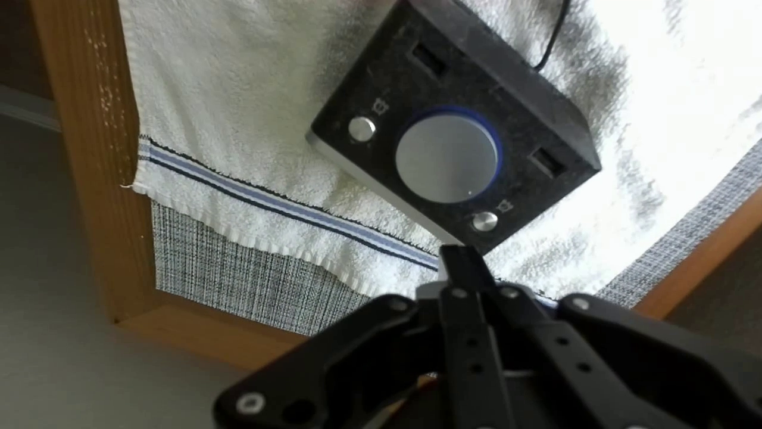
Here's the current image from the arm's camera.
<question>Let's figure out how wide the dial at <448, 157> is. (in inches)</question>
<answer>1.5</answer>
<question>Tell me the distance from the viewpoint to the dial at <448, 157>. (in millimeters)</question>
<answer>166</answer>
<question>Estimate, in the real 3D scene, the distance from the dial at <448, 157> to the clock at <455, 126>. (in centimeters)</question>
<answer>1.3</answer>
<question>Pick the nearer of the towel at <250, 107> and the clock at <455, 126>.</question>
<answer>clock</answer>
